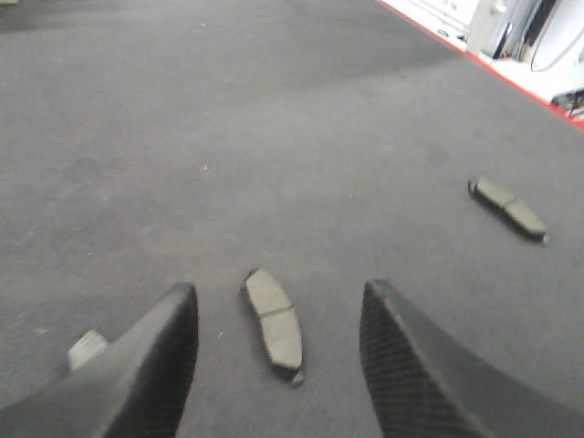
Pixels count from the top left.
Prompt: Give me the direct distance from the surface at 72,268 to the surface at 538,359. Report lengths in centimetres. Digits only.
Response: 44.0

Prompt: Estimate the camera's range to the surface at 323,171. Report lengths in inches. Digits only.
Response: 22.6

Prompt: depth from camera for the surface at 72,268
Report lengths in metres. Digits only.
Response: 0.423

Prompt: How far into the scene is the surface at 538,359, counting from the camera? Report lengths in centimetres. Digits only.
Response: 41.7

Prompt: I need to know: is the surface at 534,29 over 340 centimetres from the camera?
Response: No

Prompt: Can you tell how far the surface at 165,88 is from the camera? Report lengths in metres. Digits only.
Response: 0.672

